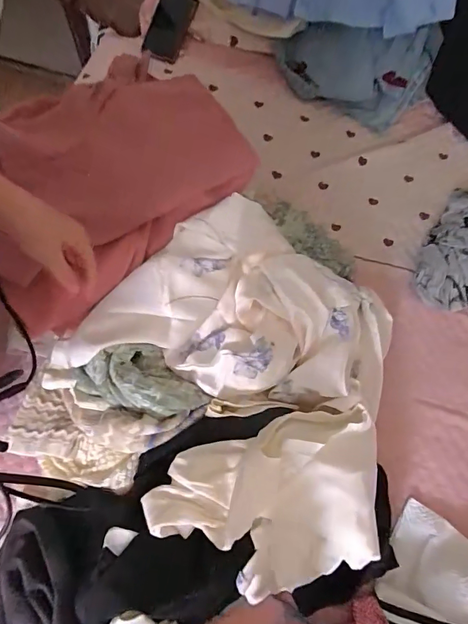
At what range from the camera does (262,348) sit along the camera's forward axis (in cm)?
53.6

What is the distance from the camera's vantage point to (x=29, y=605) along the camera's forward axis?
0.45 m

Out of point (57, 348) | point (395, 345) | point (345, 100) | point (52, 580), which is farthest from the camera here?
point (345, 100)

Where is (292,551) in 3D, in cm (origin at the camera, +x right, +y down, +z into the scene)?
(7.1, 29.4, 47.6)

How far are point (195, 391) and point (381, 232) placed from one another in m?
0.48

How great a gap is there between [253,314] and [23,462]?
395 millimetres

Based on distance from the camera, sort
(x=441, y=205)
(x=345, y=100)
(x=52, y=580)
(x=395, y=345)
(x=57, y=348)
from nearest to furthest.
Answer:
(x=52, y=580)
(x=57, y=348)
(x=395, y=345)
(x=441, y=205)
(x=345, y=100)

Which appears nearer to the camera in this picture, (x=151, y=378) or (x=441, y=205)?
(x=151, y=378)

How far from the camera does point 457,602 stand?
18.54 inches

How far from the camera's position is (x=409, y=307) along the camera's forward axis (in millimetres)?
707

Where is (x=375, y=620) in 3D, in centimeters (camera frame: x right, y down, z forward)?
(18.5, 40.2, 49.6)

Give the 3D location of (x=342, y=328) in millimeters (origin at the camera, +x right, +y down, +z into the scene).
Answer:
(163, 27, 602)

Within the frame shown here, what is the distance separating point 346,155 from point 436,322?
38.6cm

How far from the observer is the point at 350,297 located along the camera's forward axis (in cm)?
63.0

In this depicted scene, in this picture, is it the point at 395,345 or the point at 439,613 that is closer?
the point at 439,613

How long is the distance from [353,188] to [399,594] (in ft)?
2.26

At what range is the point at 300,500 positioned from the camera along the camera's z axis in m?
0.48

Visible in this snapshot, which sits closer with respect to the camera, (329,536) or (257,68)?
(329,536)

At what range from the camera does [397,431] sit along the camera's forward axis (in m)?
0.62

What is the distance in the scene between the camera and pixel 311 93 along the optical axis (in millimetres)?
913

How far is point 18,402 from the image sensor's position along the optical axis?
0.59 meters

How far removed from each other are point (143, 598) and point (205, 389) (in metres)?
0.26

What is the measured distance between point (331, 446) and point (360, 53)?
808 mm
